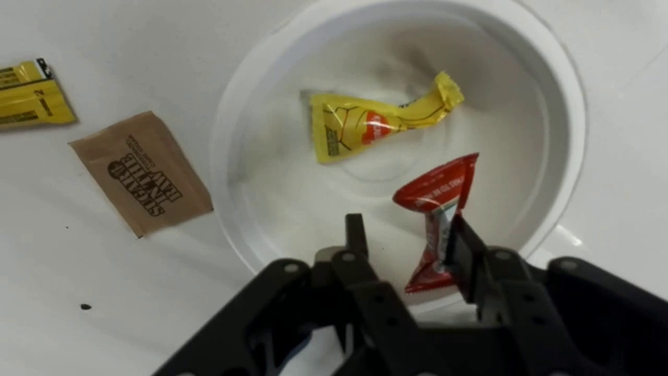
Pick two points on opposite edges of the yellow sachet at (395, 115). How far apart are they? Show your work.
Physical size ≈ 7.0 cm
Edge pixels: (311, 130), (459, 104)
Size in pixels = √((459 − 311)² + (130 − 104)²) = 150 px
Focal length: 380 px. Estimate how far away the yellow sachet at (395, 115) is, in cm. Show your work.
Distance from the camera = focal length × physical size ÷ size in pixels = 380 × 7.0 ÷ 150 = 17.7 cm
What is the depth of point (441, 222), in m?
0.157
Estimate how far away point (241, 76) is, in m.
0.132
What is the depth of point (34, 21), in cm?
16.6
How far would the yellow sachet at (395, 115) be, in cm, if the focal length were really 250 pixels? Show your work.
Distance from the camera = focal length × physical size ÷ size in pixels = 250 × 7.0 ÷ 150 = 11.7 cm
